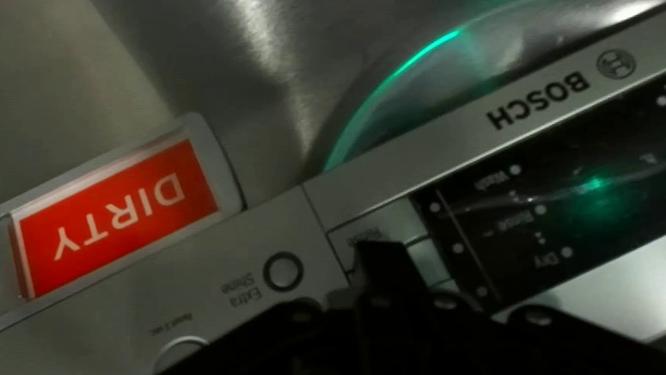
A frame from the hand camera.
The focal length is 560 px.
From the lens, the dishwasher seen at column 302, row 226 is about 18.6 cm away.
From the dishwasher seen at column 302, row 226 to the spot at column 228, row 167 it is 4.2 cm.
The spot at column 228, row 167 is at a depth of 20.8 cm.
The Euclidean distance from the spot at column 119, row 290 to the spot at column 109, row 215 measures 3.5 cm.
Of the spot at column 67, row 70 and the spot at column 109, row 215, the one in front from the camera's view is the spot at column 109, row 215.
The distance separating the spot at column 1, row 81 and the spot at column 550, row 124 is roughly 23.5 cm.
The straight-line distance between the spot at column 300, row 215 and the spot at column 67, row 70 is 14.1 cm.
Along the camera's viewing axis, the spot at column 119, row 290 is 18.5 cm out.
